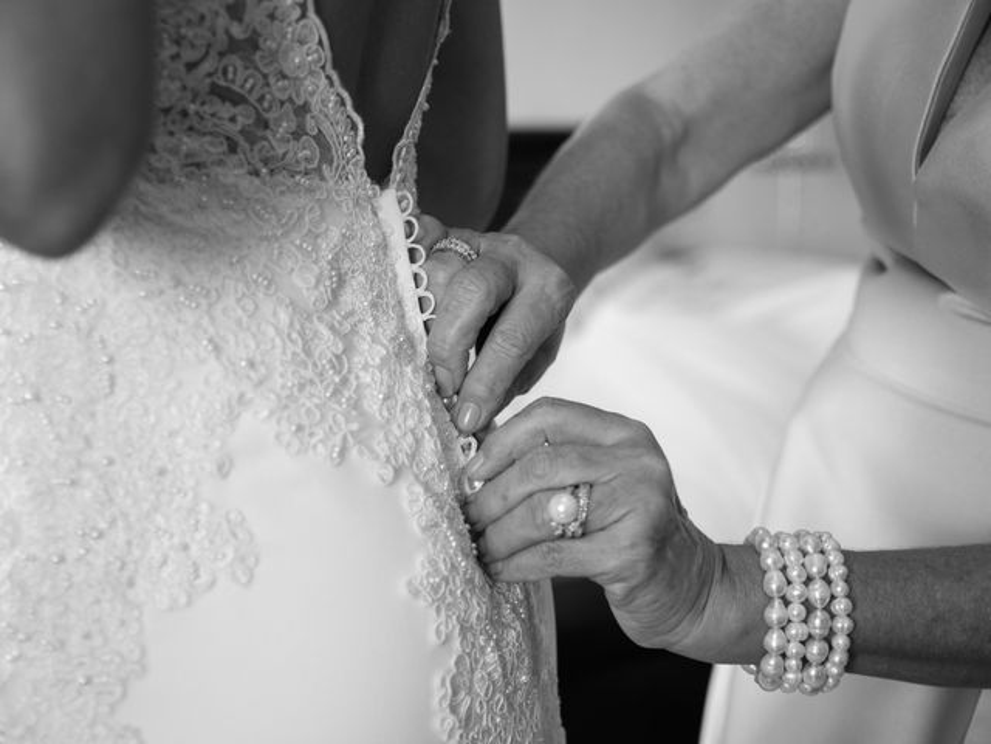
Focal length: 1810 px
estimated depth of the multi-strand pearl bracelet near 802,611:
74.1 centimeters.
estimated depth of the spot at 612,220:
94.1 centimeters.
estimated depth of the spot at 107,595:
62.7 centimeters.
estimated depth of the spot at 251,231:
67.1 centimeters.
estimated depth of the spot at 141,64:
54.9 centimeters.
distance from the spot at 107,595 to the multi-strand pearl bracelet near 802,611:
28.4 centimeters.
